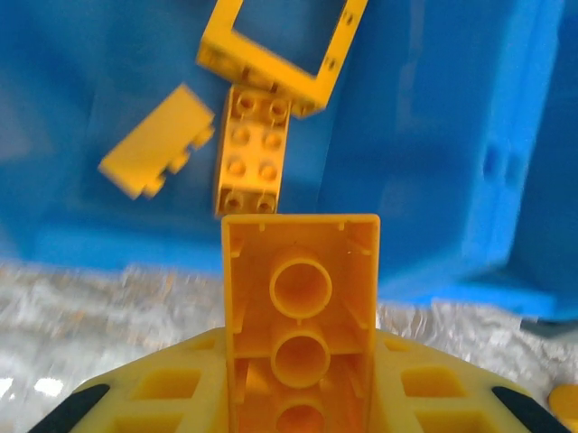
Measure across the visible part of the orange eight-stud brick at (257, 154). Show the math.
True size ≈ 3.2 cm
Endpoints: (220, 150), (284, 158)
Size in pixels = √((284 − 220)² + (158 − 150)²) = 64 px
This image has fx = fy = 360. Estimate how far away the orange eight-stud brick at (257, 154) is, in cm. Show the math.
Distance = focal length × true size / size in pixels = 360 × 3.2 / 64 = 18.0 cm
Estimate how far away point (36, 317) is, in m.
0.171
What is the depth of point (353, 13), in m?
0.176
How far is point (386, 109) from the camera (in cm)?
17.2
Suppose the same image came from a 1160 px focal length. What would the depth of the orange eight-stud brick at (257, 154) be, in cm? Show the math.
Distance = focal length × true size / size in pixels = 1160 × 3.2 / 64 = 58.0 cm
